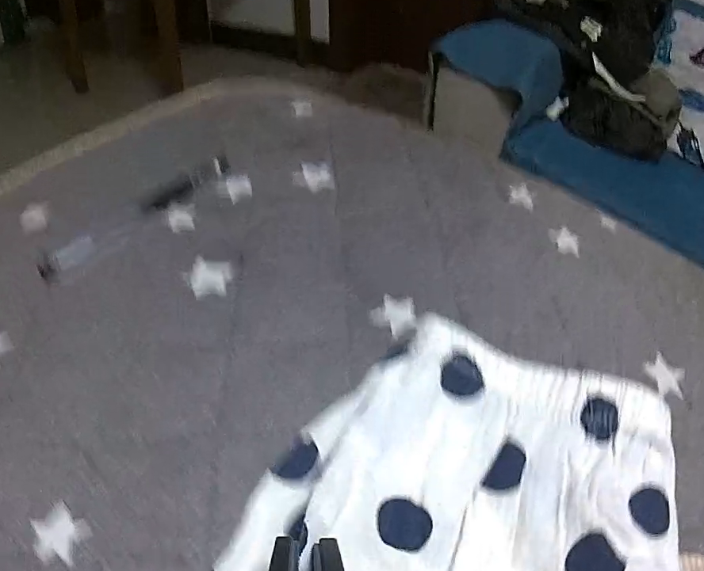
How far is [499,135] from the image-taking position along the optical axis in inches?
46.79

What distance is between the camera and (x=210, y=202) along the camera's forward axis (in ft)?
1.19

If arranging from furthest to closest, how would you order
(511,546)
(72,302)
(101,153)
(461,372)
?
1. (101,153)
2. (72,302)
3. (461,372)
4. (511,546)

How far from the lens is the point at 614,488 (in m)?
0.19

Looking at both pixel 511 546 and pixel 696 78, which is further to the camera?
pixel 696 78

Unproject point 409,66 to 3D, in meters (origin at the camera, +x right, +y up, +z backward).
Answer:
(0.261, 0.981, -2.468)

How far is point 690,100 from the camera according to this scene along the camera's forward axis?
1297 millimetres

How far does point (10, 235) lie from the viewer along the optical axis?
341 mm

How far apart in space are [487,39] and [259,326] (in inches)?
44.49

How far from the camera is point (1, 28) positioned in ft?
11.43

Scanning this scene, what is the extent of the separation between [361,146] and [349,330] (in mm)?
198

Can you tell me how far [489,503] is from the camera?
7.16 inches

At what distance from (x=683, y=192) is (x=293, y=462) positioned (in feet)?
3.97

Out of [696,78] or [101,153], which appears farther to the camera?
[696,78]

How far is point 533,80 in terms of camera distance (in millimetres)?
1156

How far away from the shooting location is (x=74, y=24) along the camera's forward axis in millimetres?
2356

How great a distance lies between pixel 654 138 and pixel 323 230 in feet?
3.80

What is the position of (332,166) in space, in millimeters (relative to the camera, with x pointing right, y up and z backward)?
(-12, 83, -401)

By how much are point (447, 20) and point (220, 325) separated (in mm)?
2262

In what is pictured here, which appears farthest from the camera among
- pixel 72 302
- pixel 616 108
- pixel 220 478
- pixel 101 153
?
pixel 616 108

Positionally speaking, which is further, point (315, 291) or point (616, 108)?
point (616, 108)

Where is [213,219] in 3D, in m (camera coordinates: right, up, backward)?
(-0.082, 0.041, -0.347)

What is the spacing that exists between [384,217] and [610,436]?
0.628 ft
